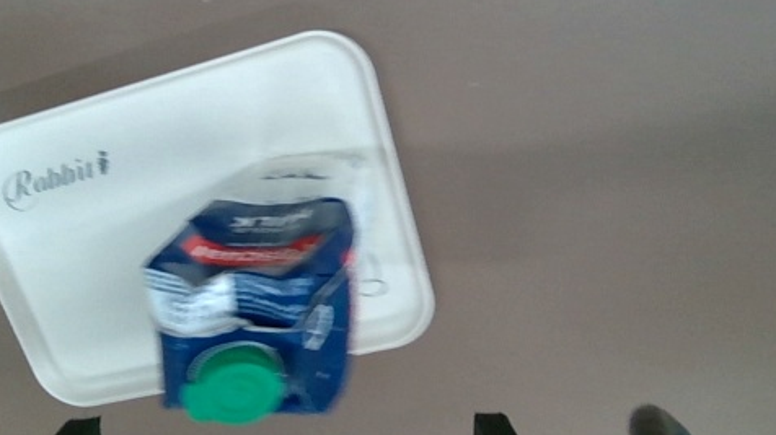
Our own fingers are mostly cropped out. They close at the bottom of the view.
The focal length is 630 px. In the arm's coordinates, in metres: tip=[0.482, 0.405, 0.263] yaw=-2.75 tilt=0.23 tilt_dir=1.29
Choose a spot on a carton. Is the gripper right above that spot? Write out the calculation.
Carton: pixel (253, 308)
Spot straight below the gripper: (365, 175)
Gap right in the image ≈ -0.031 m
Gap up in the image ≈ -0.009 m
Image right, in the arm's axes = (cos(yaw), sin(yaw)) = (cos(-2.75), sin(-2.75)) = (-0.924, -0.382)
Image up, in the arm's axes = (-sin(yaw), cos(yaw)) = (0.382, -0.924)
Move = gap right × image right + gap up × image up = -0.031 × (-0.924, -0.382) + (-0.009) × (0.382, -0.924) = (0.025, 0.020) m
Goal = tip + move = (0.482, 0.405) + (0.025, 0.020) = (0.507, 0.425) m
Length of the move = √(0.025² + 0.020²) = 0.032 m
Lined up (within 0.02 m)? 0.032 ≥ 0.02, so no
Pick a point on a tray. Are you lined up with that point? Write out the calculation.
Tray: pixel (83, 258)
Spot straight below the gripper: (365, 175)
Gap right in the image ≈ -0.197 m
Gap up in the image ≈ -0.064 m
Image right, in the arm's axes = (cos(yaw), sin(yaw)) = (cos(-2.75), sin(-2.75)) = (-0.924, -0.382)
Image up, in the arm's axes = (-sin(yaw), cos(yaw)) = (0.382, -0.924)
Move = gap right × image right + gap up × image up = -0.197 × (-0.924, -0.382) + (-0.064) × (0.382, -0.924) = (0.158, 0.134) m
Goal = tip + move = (0.482, 0.405) + (0.158, 0.134) = (0.640, 0.539) m
Length of the move = √(0.158² + 0.134²) = 0.207 m
Lined up (within 0.02 m)? 0.207 ≥ 0.02, so no
